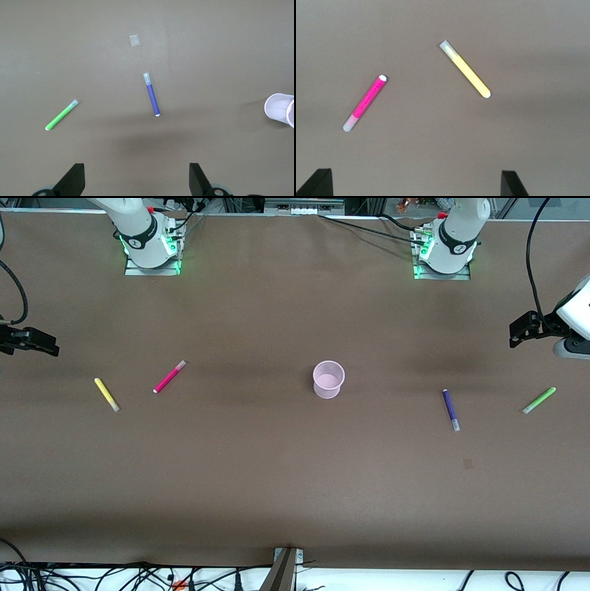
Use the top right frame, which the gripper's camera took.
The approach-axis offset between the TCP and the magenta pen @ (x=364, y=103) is 37cm.
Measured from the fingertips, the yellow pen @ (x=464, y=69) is 36cm away.
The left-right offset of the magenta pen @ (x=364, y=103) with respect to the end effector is 12cm to the left.
